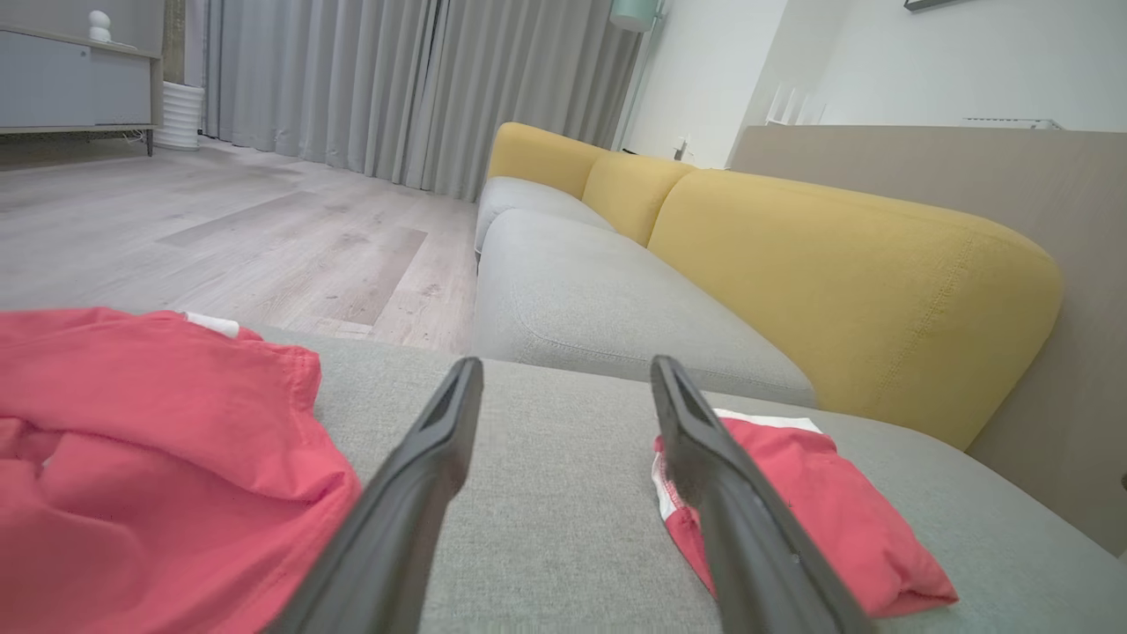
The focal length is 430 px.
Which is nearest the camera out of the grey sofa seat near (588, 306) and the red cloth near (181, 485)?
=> The red cloth is nearer the lens.
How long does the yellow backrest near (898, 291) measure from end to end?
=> Around 1114 millimeters long.
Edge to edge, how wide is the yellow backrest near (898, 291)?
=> Roughly 405 millimeters.
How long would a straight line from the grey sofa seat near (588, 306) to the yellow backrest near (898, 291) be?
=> It's about 510 millimeters.
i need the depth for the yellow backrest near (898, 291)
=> The yellow backrest near (898, 291) sits about 692 millimeters away.
